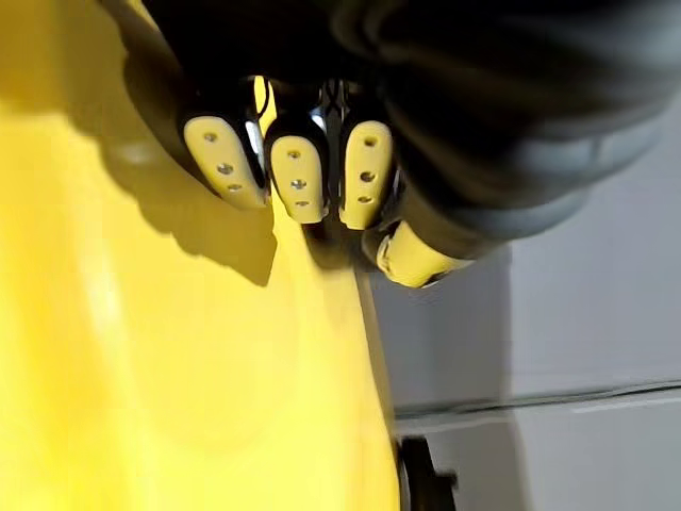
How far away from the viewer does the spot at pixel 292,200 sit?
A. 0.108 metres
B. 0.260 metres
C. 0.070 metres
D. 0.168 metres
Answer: A.
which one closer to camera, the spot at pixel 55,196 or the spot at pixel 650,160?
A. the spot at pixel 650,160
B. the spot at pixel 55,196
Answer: B.
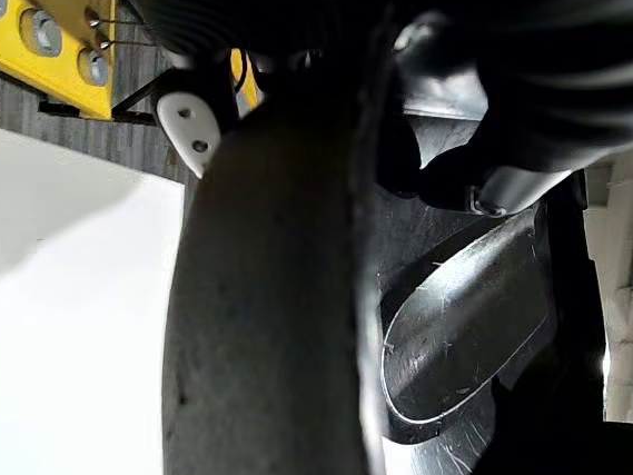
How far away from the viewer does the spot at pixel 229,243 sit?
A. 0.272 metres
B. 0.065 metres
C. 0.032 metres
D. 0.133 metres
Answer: B.
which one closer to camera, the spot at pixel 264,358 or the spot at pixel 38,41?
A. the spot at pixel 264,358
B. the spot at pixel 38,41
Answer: A.
